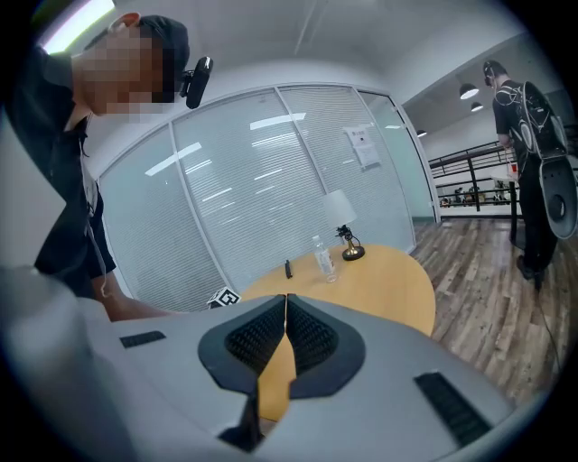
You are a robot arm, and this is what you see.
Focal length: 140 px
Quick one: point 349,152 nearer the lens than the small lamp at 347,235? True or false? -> False
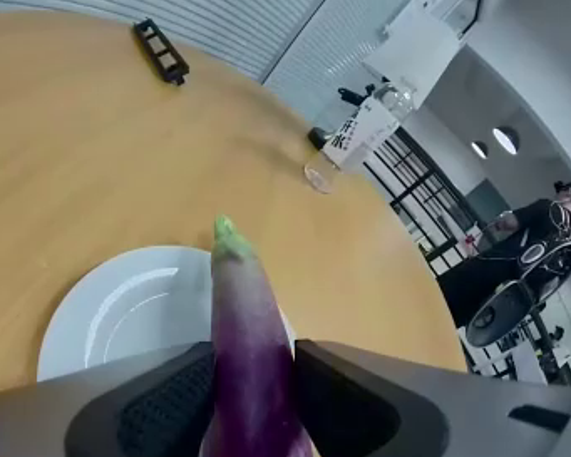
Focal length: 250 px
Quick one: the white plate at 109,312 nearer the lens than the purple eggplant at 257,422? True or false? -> False
